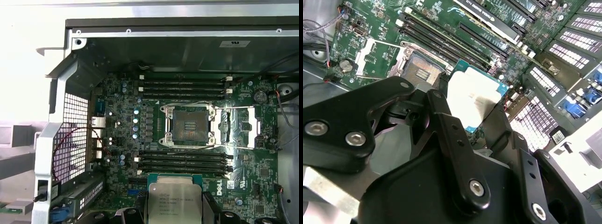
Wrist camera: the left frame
> depth of pixel (216, 86) relative to pixel (47, 145), how much more
about 13.3 cm
> Need depth of the cpu at (173, 198) from the camera.
about 13.8 cm
> Let me know the depth of pixel (46, 65).
about 18.3 cm
